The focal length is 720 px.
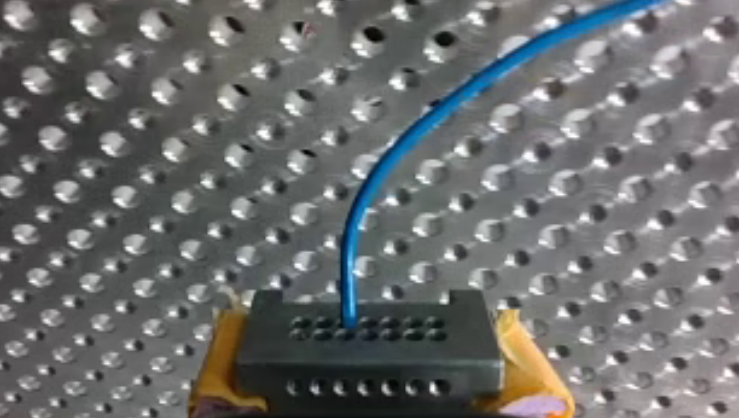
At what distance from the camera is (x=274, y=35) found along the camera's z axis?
206 millimetres

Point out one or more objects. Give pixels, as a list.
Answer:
- thin blue cable (518, 56)

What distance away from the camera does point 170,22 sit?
20.7 centimetres

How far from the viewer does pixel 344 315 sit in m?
0.119

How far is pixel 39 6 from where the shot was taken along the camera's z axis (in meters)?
0.208

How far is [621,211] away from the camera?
0.226m

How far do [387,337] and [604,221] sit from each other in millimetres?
133

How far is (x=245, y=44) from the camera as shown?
208mm

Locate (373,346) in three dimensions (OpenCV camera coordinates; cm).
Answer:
(0.1, 2.2, 11.3)

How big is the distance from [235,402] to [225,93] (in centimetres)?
12.5

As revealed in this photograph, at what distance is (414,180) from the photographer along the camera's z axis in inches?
8.94

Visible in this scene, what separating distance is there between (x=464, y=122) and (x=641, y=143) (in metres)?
0.051

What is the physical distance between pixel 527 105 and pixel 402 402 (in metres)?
0.121

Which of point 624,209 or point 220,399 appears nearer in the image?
point 220,399

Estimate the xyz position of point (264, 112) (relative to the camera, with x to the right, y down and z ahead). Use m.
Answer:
(-0.032, -0.029, 0.220)

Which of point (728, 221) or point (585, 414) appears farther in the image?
point (585, 414)

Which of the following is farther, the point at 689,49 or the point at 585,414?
the point at 585,414

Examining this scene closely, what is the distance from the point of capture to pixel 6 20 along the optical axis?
0.212 metres
